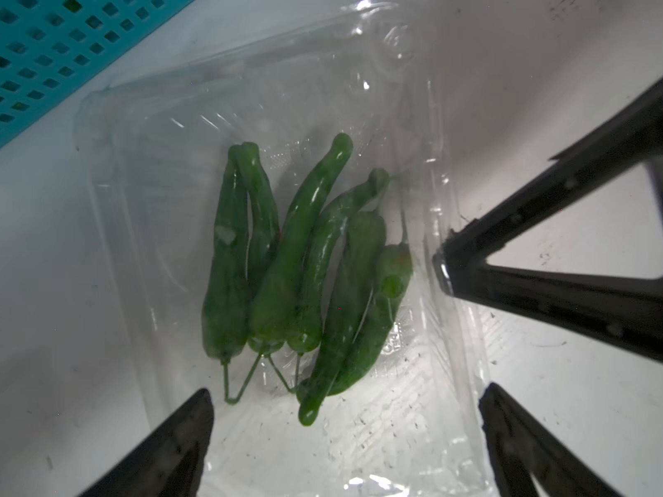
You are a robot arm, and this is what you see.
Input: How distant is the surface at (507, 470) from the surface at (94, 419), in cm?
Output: Around 22.2cm.
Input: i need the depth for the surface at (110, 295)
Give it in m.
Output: Around 0.176m.
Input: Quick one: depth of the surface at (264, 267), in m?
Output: Around 0.139m.
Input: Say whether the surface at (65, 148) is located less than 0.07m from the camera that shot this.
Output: No.
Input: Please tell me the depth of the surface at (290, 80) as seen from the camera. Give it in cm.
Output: Around 17.0cm.
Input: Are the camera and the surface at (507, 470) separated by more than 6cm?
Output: Yes.
